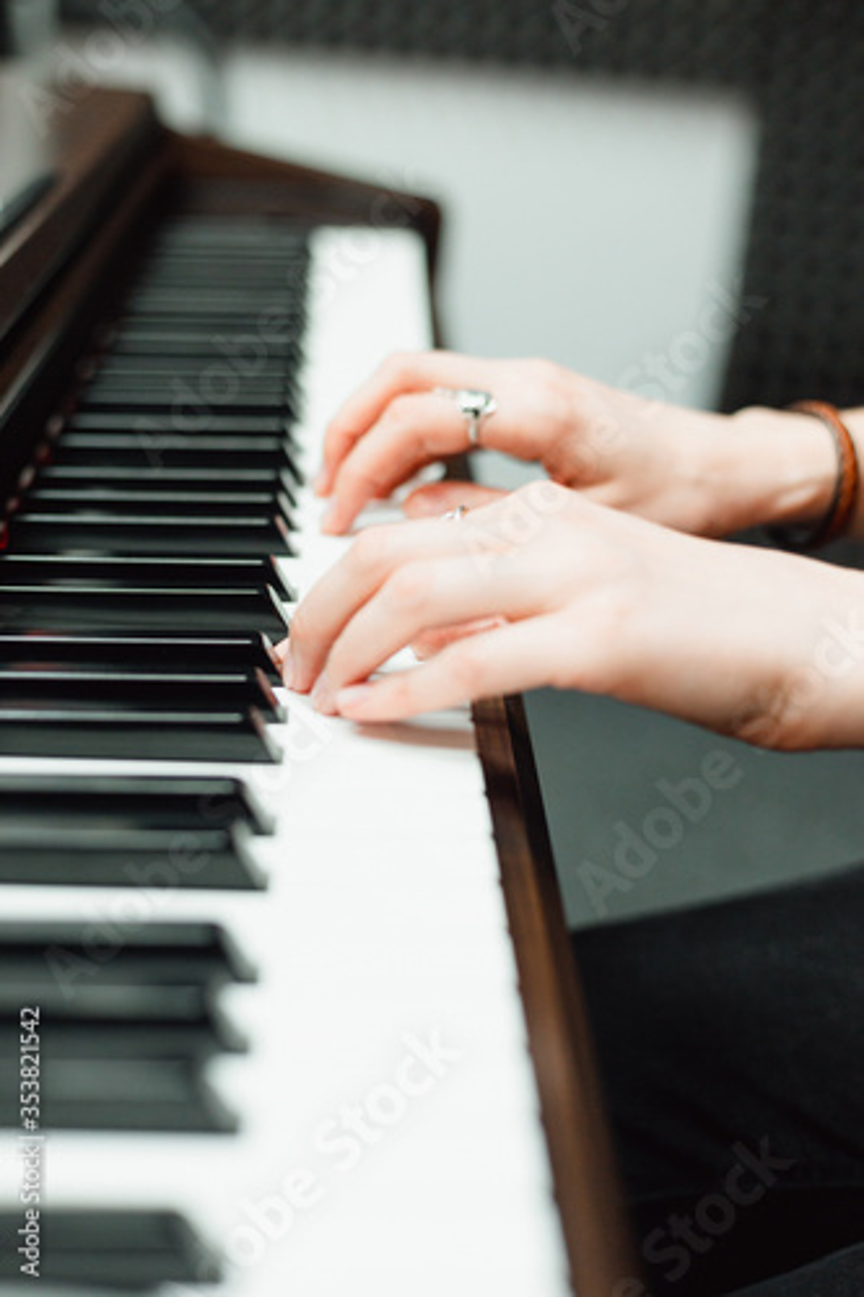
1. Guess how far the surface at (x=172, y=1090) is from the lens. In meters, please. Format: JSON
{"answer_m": 0.428}
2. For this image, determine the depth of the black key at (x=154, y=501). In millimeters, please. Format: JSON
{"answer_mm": 620}
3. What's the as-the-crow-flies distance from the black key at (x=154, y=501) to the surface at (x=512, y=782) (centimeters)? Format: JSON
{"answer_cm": 18.2}
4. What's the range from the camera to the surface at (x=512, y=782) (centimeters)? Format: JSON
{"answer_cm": 51.1}
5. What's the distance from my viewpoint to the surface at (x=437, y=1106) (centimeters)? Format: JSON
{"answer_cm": 43.6}
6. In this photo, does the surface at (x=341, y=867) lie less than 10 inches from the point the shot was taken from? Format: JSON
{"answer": false}
